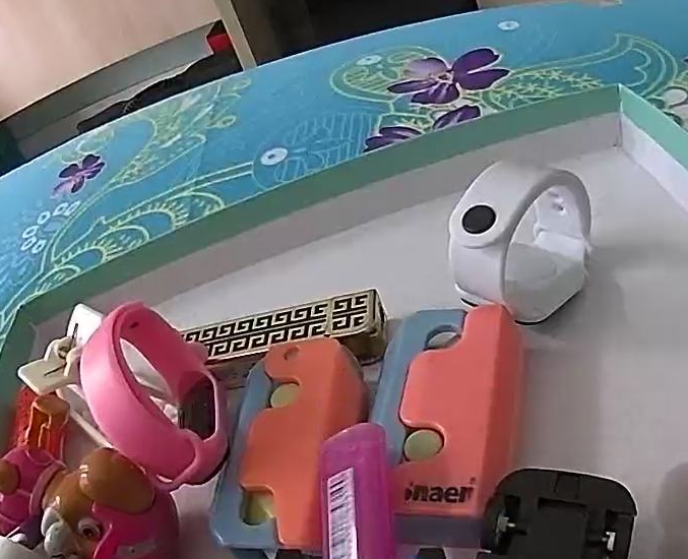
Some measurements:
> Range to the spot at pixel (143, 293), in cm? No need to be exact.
27
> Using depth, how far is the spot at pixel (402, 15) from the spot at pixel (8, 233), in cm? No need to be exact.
105
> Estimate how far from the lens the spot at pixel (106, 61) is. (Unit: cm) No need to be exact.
142
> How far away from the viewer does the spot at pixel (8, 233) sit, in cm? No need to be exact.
38
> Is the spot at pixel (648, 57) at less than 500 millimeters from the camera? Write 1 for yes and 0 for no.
1
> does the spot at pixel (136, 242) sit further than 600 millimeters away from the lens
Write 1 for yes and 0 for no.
0
